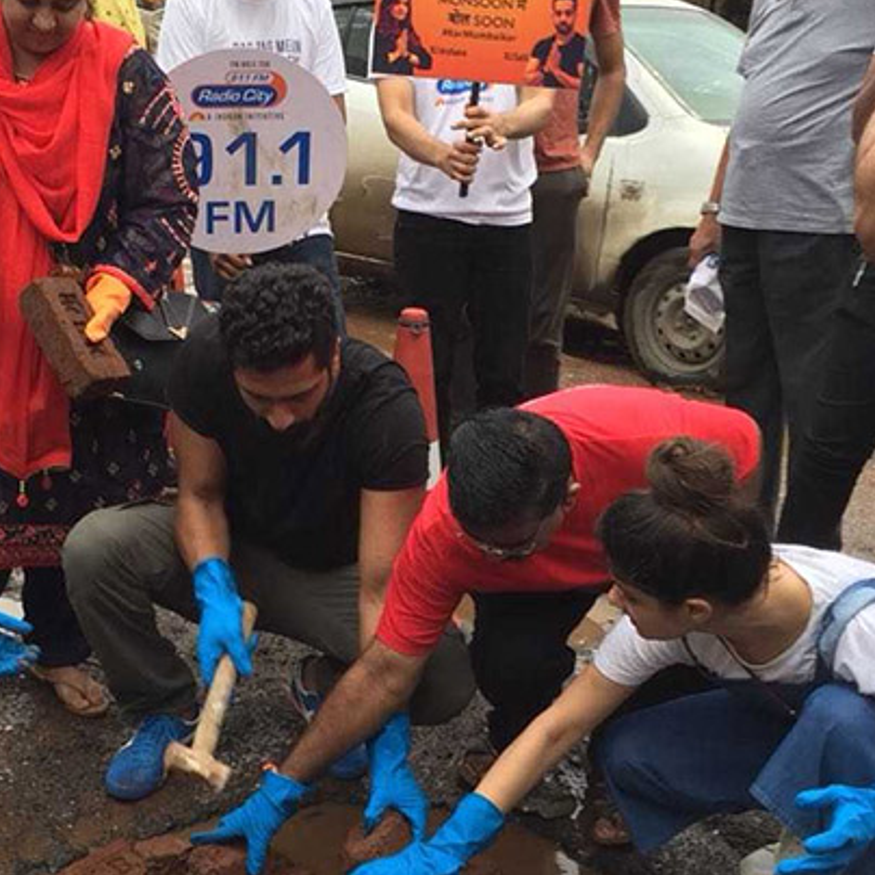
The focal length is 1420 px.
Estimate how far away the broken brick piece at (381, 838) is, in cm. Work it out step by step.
Endpoints: (342, 851), (408, 826)
Actual span ~ 12.9 cm
Span in pixels = sqrt((408 - 342)**2 + (851 - 826)**2) = 71 px
Distance from the camera = focal length * actual span / span in pixels = 1420 * 12.9 / 71 = 258.0 cm
